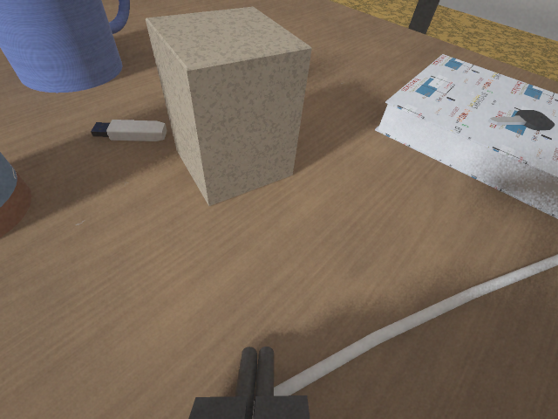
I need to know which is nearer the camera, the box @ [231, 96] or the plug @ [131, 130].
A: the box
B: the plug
A
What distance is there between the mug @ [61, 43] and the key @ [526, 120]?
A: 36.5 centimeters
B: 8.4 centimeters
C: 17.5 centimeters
A
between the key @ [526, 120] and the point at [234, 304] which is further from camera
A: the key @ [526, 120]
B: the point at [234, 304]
A
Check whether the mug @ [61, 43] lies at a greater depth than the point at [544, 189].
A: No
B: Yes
B
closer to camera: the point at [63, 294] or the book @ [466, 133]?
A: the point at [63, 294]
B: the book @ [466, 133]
A
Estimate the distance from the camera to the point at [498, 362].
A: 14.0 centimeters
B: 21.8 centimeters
A
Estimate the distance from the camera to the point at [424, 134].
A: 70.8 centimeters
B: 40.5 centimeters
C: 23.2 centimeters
C
